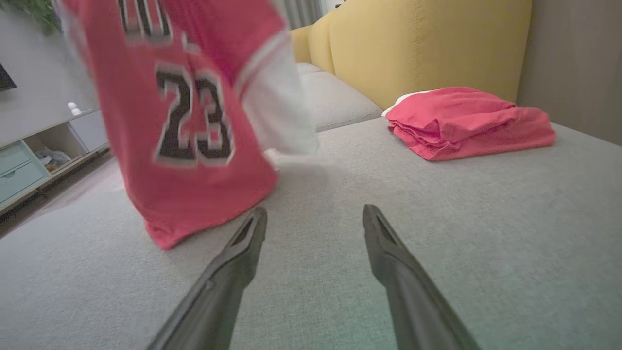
Along the camera's viewing axis, the garment near <184, 127> is 8.5 inches out.
The garment near <184, 127> and the surface at <321, 82> are 38.1 inches apart.
The surface at <540, 170> and the surface at <369, 14> differ in depth, and the closer of them is the surface at <540, 170>.
The distance from the camera to the surface at <460, 30> exceeds that to the surface at <438, 101> by 7.1 inches.
